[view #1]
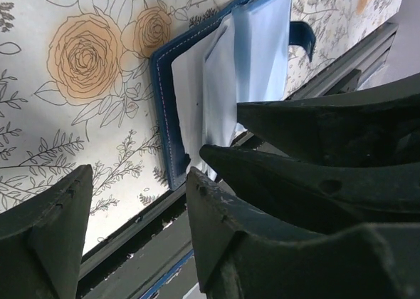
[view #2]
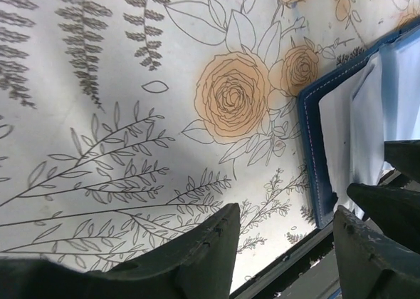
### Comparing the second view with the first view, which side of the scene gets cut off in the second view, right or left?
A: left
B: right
B: right

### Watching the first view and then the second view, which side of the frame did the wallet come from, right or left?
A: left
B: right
A: left

